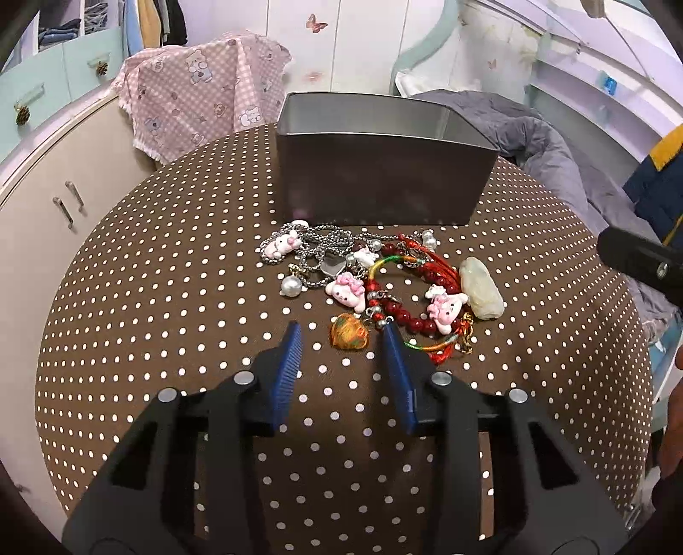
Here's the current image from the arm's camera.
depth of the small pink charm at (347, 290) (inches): 5
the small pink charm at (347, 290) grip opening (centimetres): 2
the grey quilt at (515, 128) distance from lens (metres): 0.82
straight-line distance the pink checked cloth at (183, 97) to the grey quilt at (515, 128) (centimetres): 129
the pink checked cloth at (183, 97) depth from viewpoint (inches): 25
